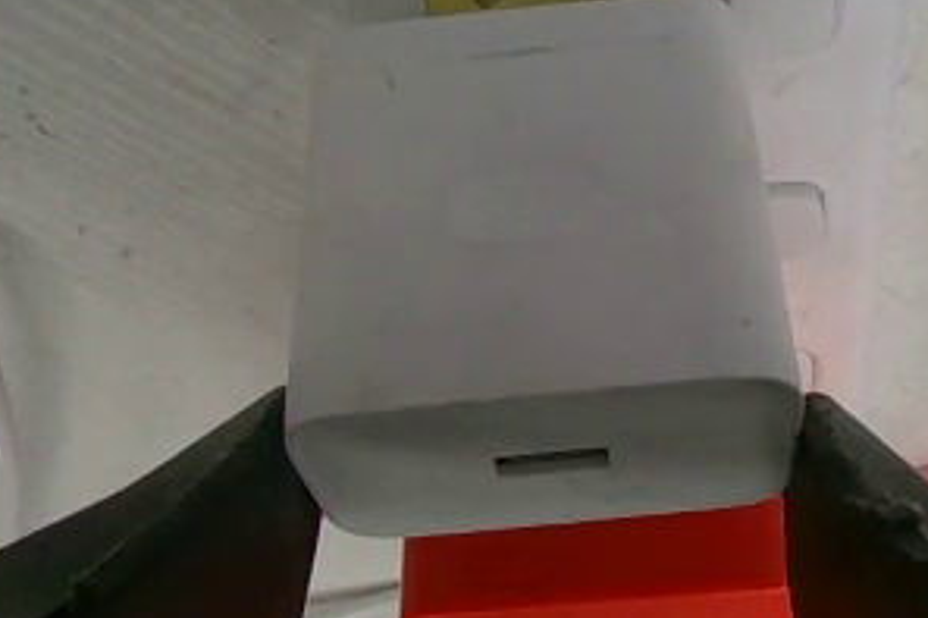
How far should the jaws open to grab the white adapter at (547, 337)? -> 5.2 cm
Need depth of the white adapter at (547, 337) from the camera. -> 12.6 cm
